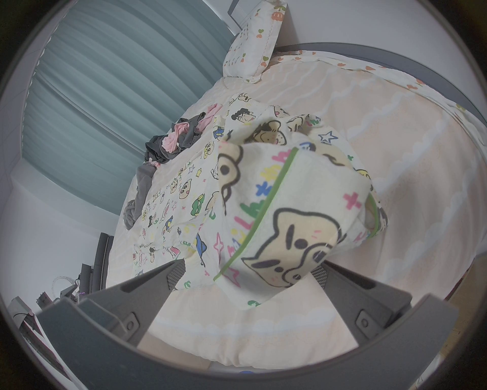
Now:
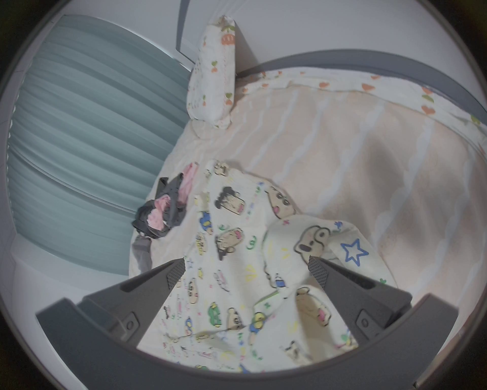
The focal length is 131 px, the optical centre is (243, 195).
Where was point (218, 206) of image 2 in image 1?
[234, 118]
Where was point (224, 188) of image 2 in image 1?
[242, 109]
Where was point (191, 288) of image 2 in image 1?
[185, 187]
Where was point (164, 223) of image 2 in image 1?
[177, 145]
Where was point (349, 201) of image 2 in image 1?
[330, 116]
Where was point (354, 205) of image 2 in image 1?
[333, 118]
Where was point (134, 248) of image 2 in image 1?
[138, 171]
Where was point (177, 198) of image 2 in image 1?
[196, 126]
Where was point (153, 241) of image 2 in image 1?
[159, 167]
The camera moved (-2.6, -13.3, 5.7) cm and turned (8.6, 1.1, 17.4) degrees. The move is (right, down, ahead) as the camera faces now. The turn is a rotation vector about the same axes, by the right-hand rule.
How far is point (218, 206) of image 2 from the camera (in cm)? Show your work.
Same point in image 1: (234, 118)
Lens distortion: too large to triangulate
Depth ≈ 22.9 cm
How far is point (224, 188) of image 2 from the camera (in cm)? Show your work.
Same point in image 1: (242, 109)
Lens distortion: too large to triangulate
Depth ≈ 23.7 cm
